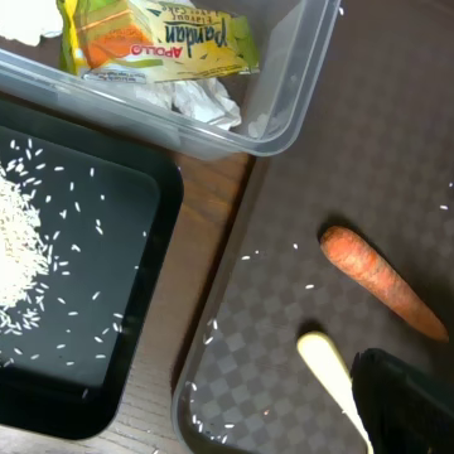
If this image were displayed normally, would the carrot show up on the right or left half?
Right
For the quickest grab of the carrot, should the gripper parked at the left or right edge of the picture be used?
Right
